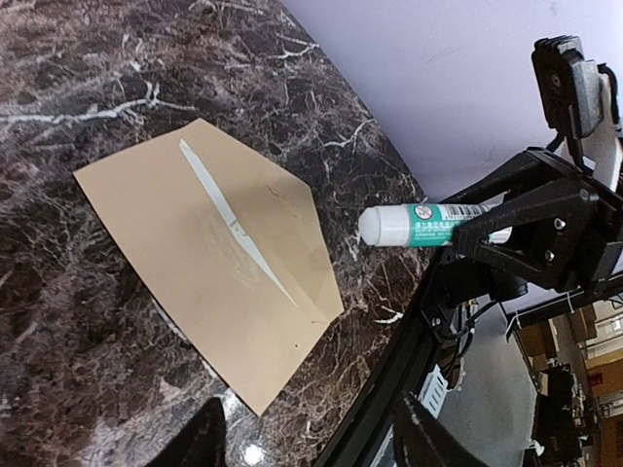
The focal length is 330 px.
With a tolerance of 40 mm, is the gripper pointed at the glue stick?
Answer: no
Where's the small white cap at pixel (384, 224) relative to the claw, left or right? Reply in plain English.
Answer: Right, as far as I can tell.
Find: distance between gripper tips and the tan envelope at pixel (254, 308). A rough figure will do. Reply in plain English.
Answer: It's 161 mm.
What is the remaining forward travel for the fingers to reach the glue stick? A rough figure will do. Reply in plain English.
Answer: Still 90 mm.
